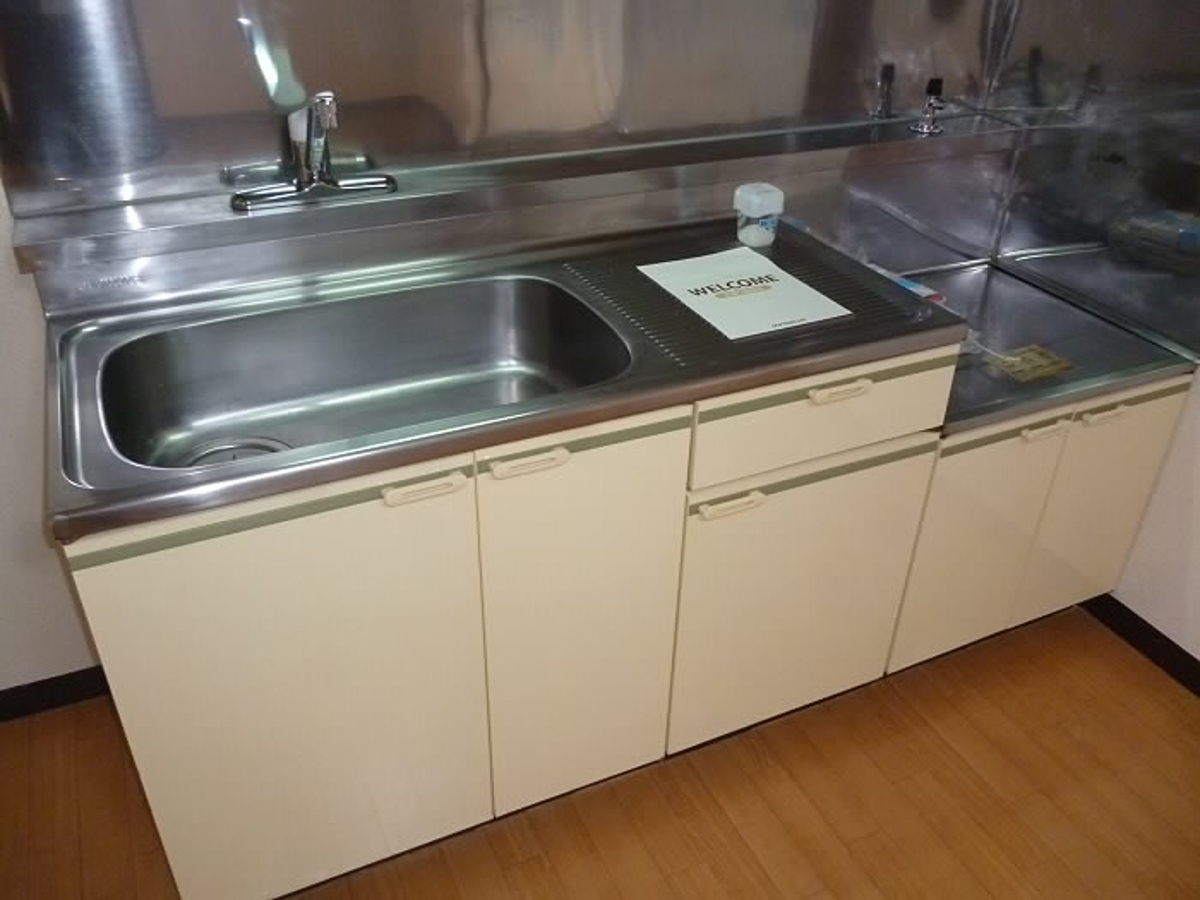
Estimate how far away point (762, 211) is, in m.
1.63
